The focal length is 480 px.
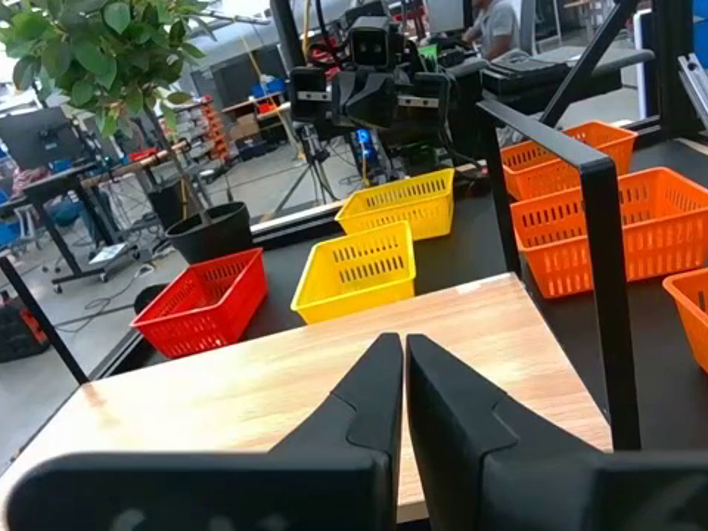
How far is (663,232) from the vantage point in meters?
0.516

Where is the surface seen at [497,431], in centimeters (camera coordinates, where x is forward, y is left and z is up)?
(6.2, -1.9, -2.2)

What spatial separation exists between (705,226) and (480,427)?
0.576 metres

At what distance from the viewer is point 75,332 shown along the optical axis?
9.032ft

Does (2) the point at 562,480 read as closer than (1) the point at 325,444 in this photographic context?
Yes

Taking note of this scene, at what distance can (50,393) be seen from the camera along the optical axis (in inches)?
92.84

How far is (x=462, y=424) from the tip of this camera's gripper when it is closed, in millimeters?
45

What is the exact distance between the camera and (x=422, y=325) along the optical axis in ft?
1.336

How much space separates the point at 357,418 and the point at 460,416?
15 mm

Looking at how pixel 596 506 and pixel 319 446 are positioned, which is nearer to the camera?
pixel 596 506

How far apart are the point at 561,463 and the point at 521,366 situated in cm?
30.8

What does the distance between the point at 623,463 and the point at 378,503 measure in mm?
18

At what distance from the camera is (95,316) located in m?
2.864

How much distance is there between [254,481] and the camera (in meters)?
0.035

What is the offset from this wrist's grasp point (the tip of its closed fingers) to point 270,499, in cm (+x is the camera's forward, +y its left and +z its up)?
(-7.4, 1.8, 0.3)

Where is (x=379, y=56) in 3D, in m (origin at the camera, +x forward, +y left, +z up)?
(0.518, -0.028, 0.226)

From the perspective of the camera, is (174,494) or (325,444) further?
(325,444)

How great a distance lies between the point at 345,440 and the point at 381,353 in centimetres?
3.3

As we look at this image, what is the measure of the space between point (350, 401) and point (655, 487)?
0.142 ft

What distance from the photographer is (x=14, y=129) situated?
3.478 m

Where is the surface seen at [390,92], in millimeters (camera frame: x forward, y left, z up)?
(526, -40, 190)

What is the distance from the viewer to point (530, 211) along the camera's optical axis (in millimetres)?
675

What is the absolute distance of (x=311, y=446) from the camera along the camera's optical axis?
0.059 meters
